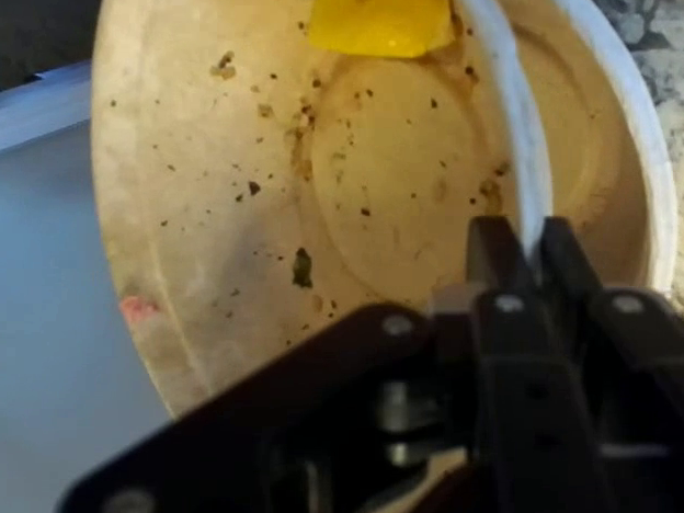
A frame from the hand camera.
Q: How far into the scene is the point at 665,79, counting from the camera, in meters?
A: 0.265 m
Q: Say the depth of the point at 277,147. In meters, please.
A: 0.276 m
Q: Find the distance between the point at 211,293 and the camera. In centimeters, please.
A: 27.9 cm
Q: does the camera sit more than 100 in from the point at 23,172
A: no
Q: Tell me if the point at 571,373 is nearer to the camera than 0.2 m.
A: yes
